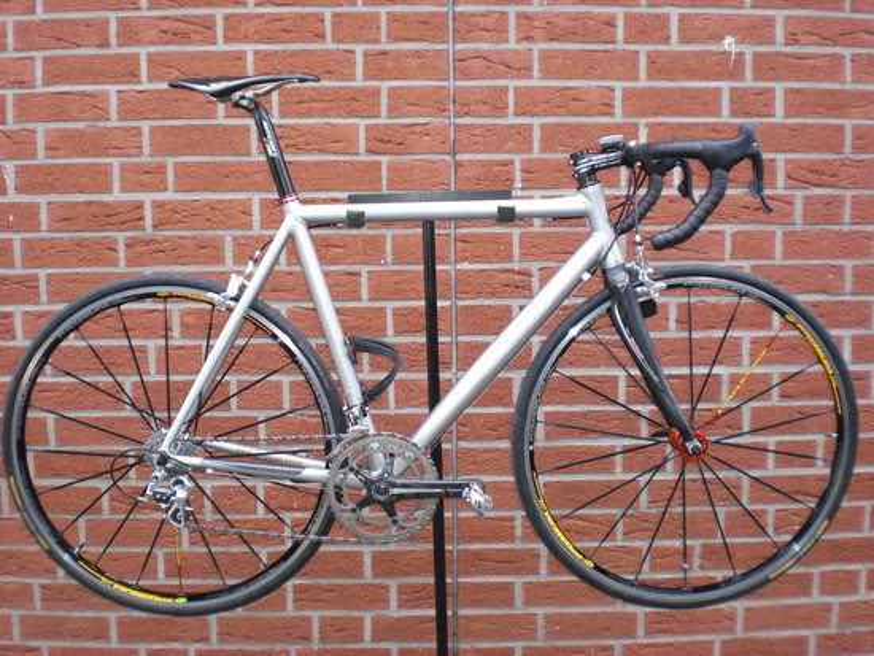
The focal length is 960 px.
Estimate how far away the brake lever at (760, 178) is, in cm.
157.7
